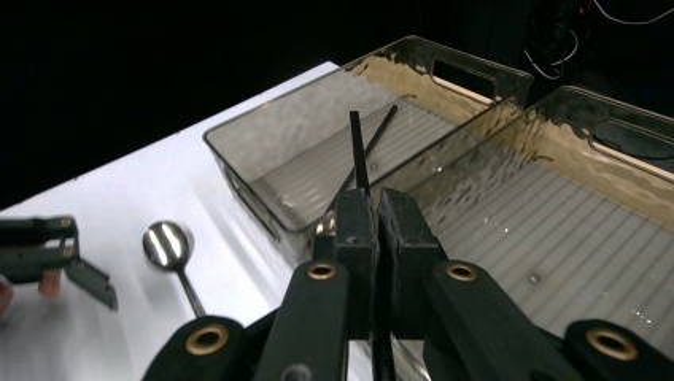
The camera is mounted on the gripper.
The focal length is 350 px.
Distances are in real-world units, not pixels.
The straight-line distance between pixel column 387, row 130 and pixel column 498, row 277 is 8 inches.
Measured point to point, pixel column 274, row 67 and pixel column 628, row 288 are 33 inches apart.
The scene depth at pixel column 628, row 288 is 9 inches.
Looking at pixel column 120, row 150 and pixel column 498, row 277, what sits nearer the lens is pixel column 498, row 277.
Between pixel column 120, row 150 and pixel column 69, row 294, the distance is 19 inches.
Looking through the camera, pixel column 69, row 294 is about 12 inches away.
